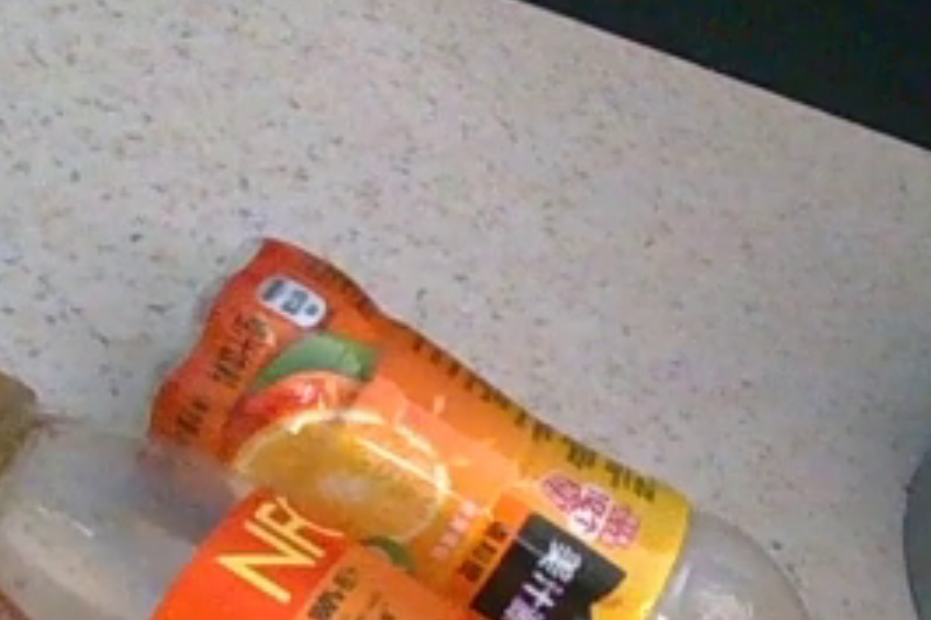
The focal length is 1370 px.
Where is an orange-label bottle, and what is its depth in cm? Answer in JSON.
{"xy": [309, 394], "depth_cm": 30.6}
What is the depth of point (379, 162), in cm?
45.2
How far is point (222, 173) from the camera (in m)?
0.413
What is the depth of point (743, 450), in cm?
46.5
